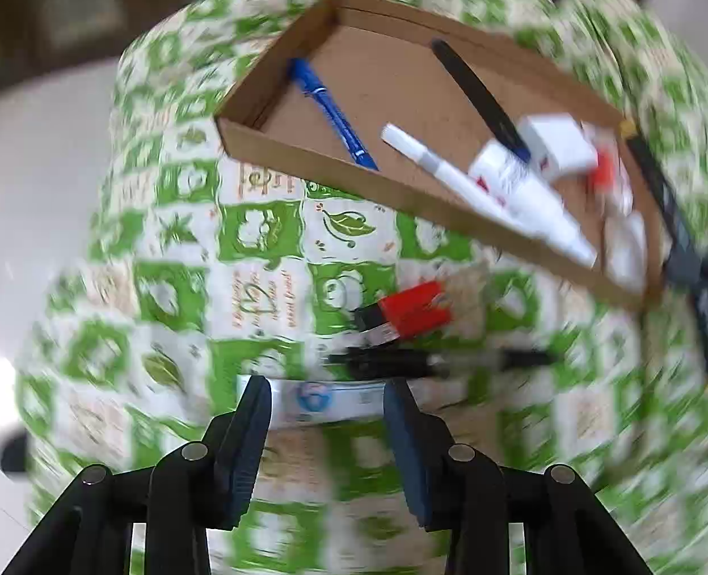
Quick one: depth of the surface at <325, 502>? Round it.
0.13 meters

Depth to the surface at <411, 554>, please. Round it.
0.13 meters

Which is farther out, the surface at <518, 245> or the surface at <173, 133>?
the surface at <173, 133>

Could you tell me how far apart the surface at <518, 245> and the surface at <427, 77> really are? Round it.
0.16 meters

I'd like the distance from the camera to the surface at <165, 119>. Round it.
0.22 meters

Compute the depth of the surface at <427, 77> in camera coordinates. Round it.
0.24 meters

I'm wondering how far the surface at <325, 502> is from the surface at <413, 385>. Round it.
0.07 meters

